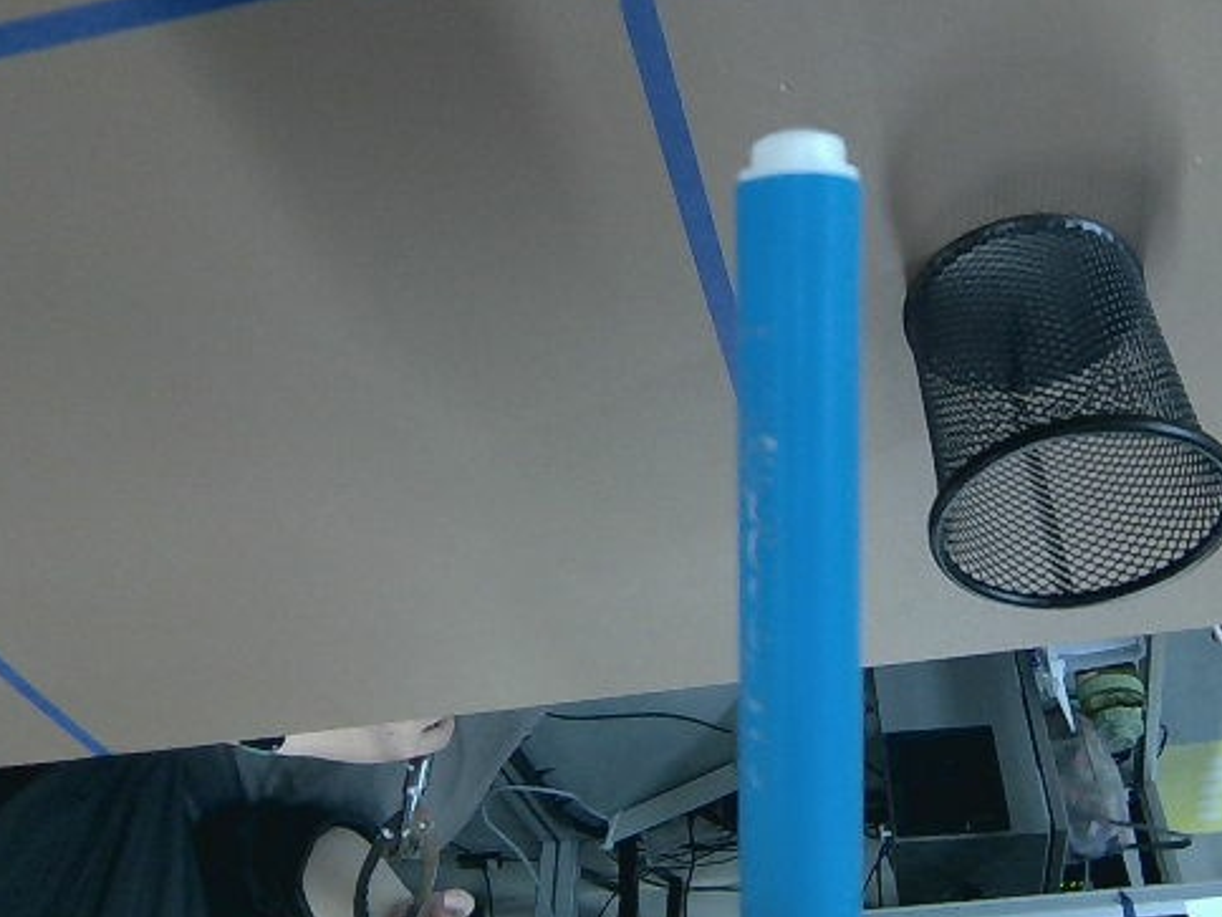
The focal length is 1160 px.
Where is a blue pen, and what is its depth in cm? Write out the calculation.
Location: (801, 749)
Edges: (741, 555), (857, 555)
Span in pixels = 857 − 741 = 116 px
Real span ≈ 1.2 cm
Distance = focal length × real span ÷ span in pixels = 1160 × 1.2 ÷ 116 = 12.0 cm
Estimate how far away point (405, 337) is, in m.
0.421
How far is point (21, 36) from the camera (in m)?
0.337
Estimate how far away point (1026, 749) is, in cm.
155.8
